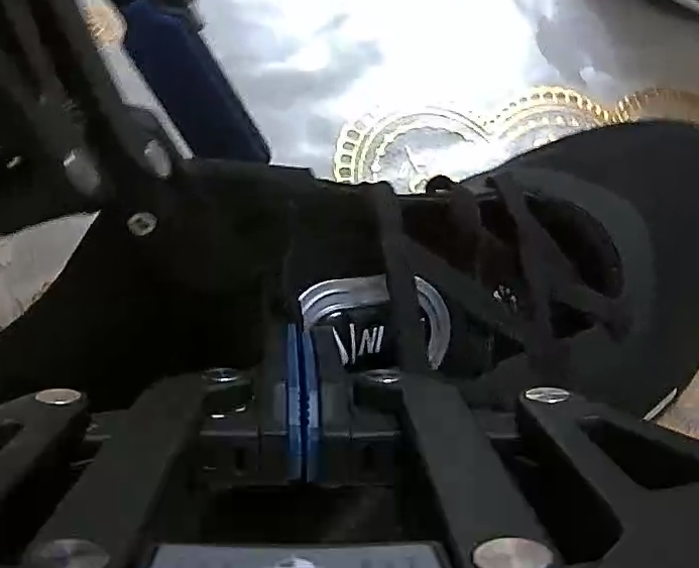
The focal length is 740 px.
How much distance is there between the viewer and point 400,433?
0.301 feet

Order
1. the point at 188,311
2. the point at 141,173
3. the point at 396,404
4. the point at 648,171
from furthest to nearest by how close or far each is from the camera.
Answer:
the point at 648,171, the point at 188,311, the point at 141,173, the point at 396,404

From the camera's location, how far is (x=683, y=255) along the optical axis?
0.703 feet

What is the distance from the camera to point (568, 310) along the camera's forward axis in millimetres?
185

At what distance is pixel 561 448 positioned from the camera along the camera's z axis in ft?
0.257

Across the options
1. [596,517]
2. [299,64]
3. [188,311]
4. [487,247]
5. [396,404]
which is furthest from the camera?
[299,64]

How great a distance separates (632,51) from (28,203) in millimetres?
280

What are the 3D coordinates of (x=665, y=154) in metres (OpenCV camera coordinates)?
(0.102, -0.038, 0.225)

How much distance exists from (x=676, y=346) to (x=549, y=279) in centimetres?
5.6

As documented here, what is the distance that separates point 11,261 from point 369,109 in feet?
0.481

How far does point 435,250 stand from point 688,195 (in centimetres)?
10.1

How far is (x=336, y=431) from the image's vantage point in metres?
0.094

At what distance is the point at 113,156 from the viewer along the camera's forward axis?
0.384 feet

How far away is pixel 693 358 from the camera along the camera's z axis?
0.690 ft

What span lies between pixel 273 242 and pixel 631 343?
0.106m

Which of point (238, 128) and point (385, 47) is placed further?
point (385, 47)

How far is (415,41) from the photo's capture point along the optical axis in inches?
11.65

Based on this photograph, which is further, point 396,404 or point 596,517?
point 396,404

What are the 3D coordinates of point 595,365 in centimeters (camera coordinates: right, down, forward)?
(6.4, 2.3, 18.9)

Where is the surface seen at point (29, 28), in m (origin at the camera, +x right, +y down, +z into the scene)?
(-0.047, -0.037, 0.100)

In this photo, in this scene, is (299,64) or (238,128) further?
(299,64)

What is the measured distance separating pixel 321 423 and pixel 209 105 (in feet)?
0.342

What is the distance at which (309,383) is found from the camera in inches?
4.17
